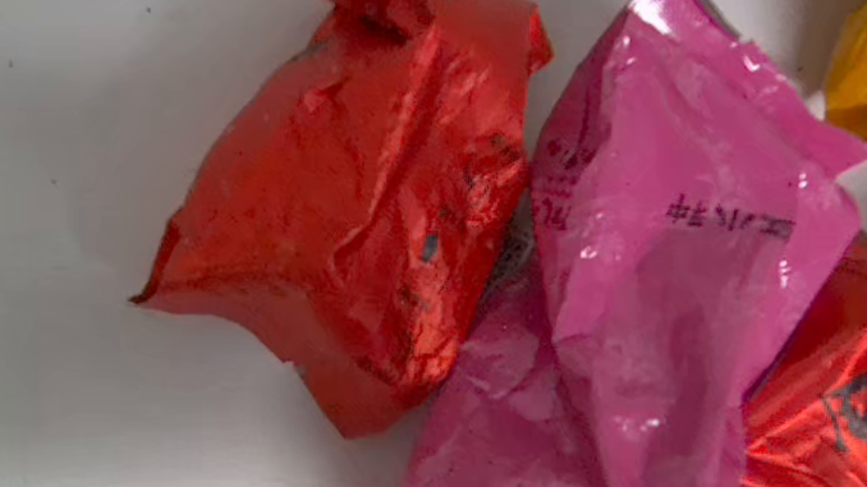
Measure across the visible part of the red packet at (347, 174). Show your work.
Actual size ~ 5.2 cm
Endpoints: (234, 120), (499, 248)
Size in pixels = sqrt((499 - 234)**2 + (248 - 120)**2) = 294 px
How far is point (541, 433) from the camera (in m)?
0.148
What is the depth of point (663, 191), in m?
0.147
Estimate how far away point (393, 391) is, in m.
0.153
